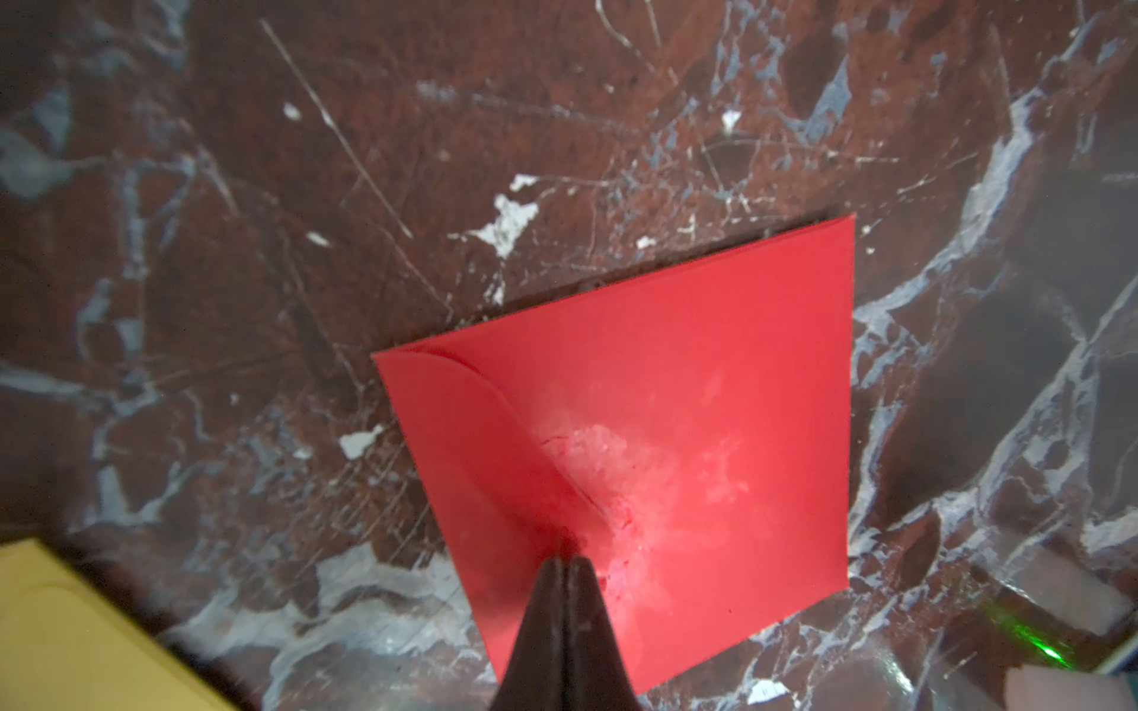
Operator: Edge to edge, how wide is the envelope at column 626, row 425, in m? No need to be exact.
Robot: Around 0.11 meters
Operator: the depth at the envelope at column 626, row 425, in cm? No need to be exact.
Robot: Around 9 centimeters
